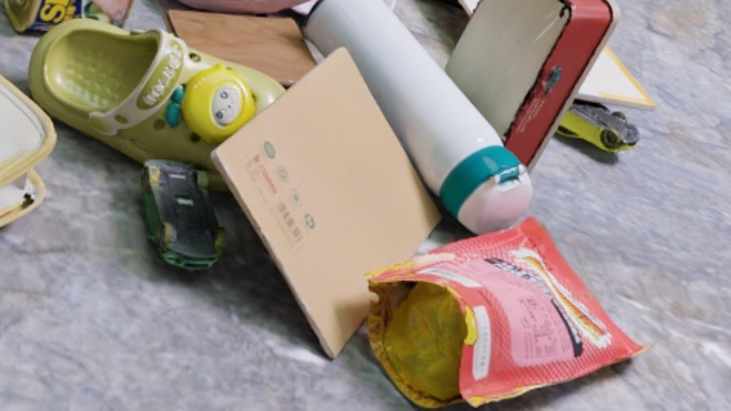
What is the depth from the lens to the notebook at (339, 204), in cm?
93.5
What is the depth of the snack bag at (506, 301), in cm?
91.3
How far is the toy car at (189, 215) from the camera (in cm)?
89.3
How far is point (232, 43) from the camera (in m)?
1.08
